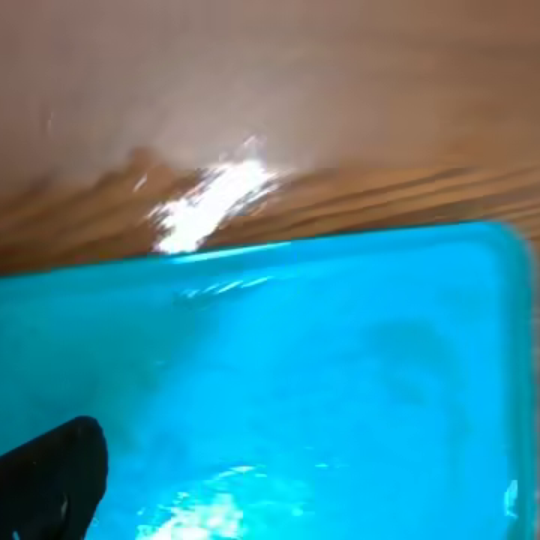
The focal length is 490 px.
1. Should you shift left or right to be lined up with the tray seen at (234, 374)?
left
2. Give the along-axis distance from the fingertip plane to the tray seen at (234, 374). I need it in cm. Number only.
17
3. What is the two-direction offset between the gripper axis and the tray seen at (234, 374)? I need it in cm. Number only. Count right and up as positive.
[-7, -12]
